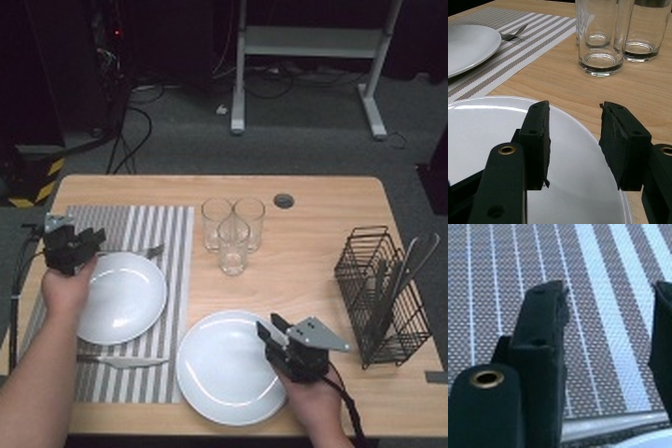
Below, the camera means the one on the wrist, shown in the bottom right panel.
Point <575, 250> is at a depth of 9 inches.
The fork at <613, 424> is at a depth of 7 inches.
Between the fork at <613, 424> and point <600, 228>, the distance is 5 inches.
Point <600, 228> lies at roughly 10 inches from the camera.
Measured from the camera, point <531, 301> is 4 inches away.
From the lens, point <523, 323> is about 3 inches away.
Point <465, 299> is at a depth of 8 inches.
The Euclidean distance from point <523, 323> to point <516, 408> measures 1 inch.
